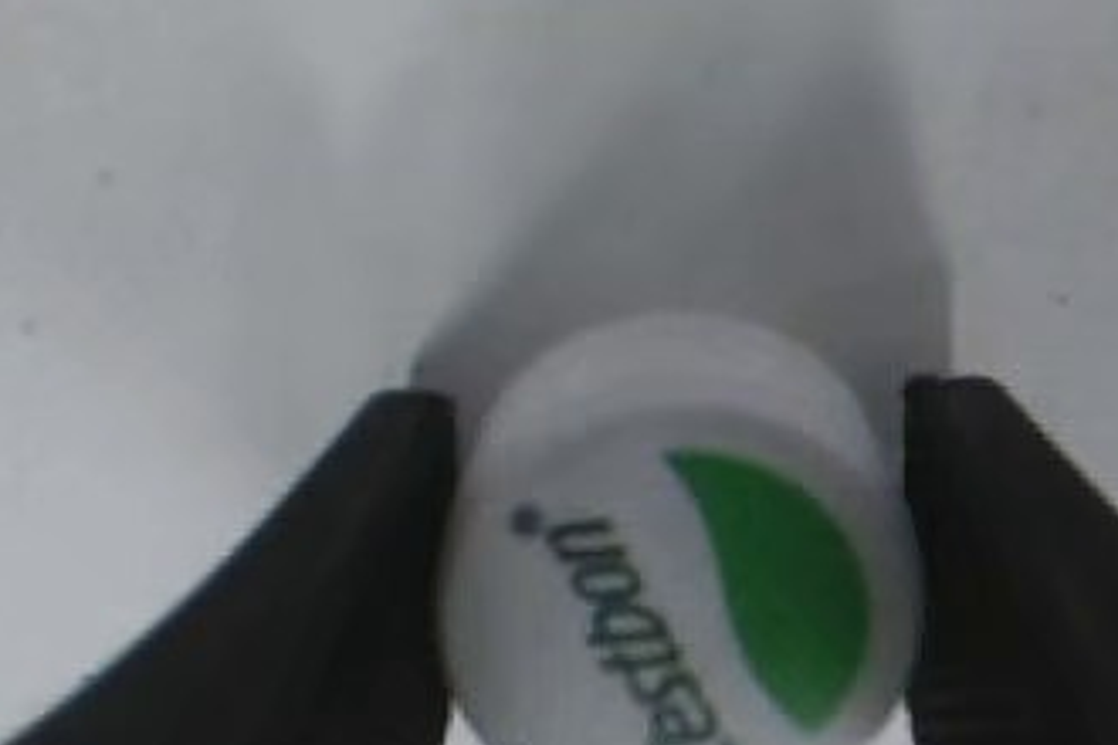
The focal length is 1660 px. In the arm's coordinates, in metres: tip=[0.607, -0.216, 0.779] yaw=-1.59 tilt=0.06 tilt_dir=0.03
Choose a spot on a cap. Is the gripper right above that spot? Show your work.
Cap: pixel (679, 563)
Where the gripper would land: (686, 514)
Gap right in the image ≈ 0.000 m
Gap up in the image ≈ 0.007 m, ignoring height (the point only appears below the landing spot because of the viewpoint)
Image right, in the arm's axes = (cos(yaw), sin(yaw)) = (cos(-1.59), sin(-1.59)) = (-0.019, -1.000)
Image up, in the arm's axes = (-sin(yaw), cos(yaw)) = (1.000, -0.019)
Move = gap right * image right + gap up * image up = 0.000 * (-0.019, -1.000) + 0.007 * (1.000, -0.019) = (0.007, 0.000) m
Target = tip + move = (0.607, -0.216) + (0.007, 0.000) = (0.614, -0.216) m
Distance to move = sqrt(0.007^2 + 0.000^2) = 0.007 m
Lined up (within 0.02 m)? 0.007 < 0.02, so yes
